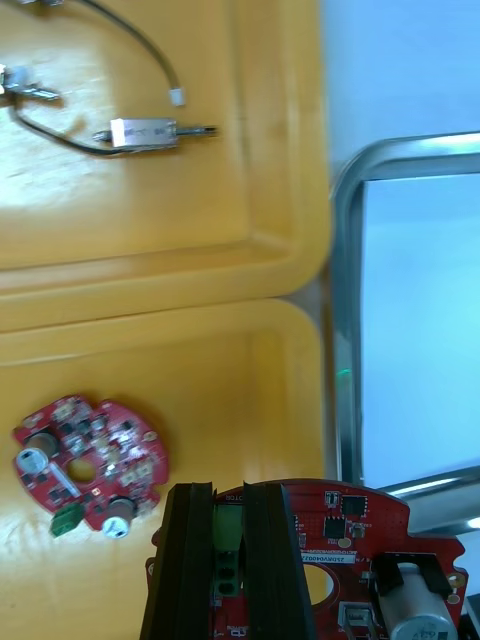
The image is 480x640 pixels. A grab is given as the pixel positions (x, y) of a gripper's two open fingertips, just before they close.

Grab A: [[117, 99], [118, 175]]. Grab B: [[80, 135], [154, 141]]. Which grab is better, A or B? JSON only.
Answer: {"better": "A", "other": "finger_hits_object"}

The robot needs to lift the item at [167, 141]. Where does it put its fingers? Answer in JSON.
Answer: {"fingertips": [[143, 102], [147, 174]]}

